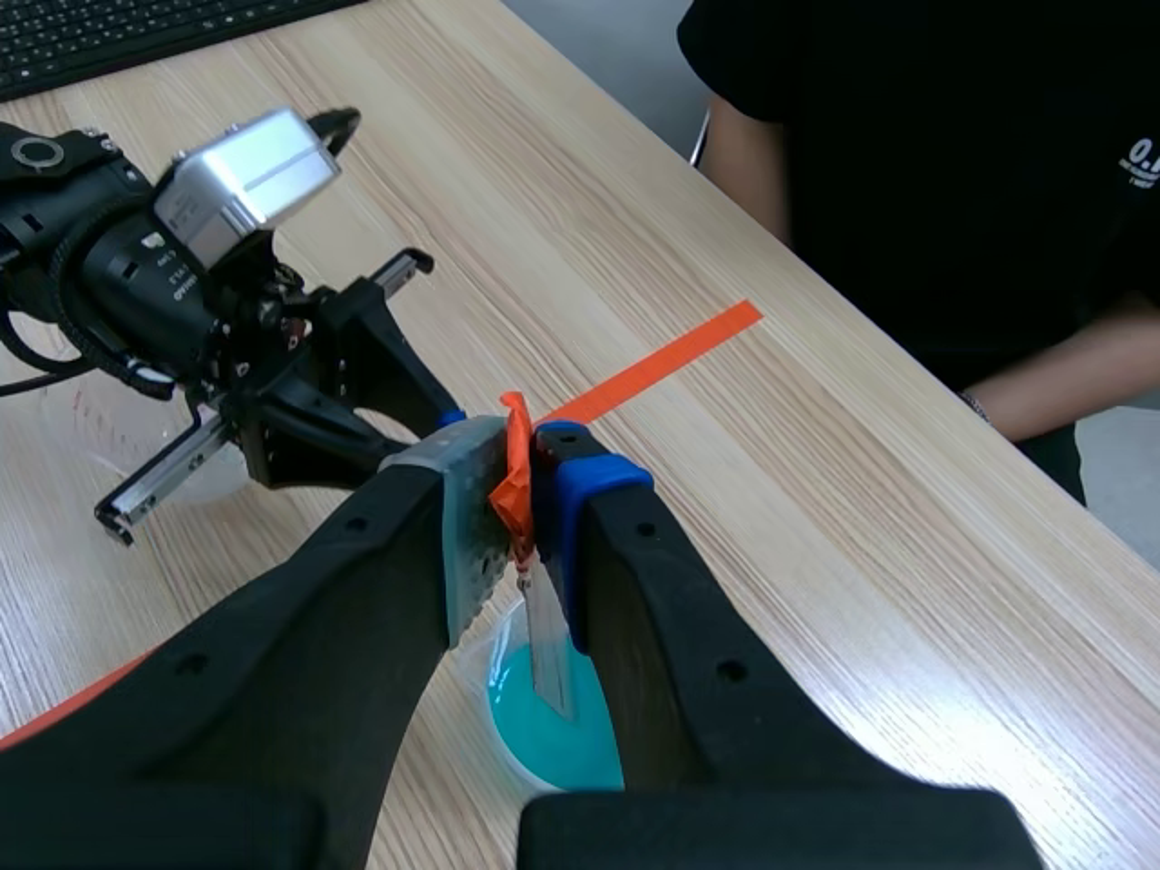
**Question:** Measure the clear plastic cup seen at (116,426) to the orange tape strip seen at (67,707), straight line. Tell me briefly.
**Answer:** They're about 169 millimeters apart.

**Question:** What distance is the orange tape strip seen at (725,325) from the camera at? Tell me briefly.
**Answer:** 511 millimeters from the camera.

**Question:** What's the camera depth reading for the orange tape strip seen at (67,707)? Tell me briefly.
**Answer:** Estimated at 360 millimeters.

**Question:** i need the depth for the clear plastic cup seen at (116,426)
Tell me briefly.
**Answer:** It's about 441 millimeters away.

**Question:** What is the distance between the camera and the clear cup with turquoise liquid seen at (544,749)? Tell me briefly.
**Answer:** Its depth is about 350 millimeters.

